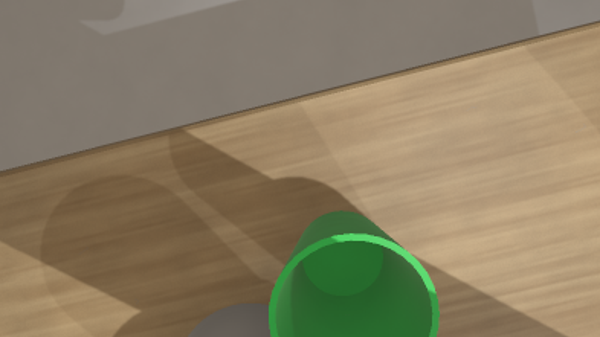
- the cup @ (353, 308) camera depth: 350 mm
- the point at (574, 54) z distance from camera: 346 mm
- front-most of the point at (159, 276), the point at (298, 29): the point at (159, 276)
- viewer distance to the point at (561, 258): 365 mm
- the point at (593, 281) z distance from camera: 367 mm
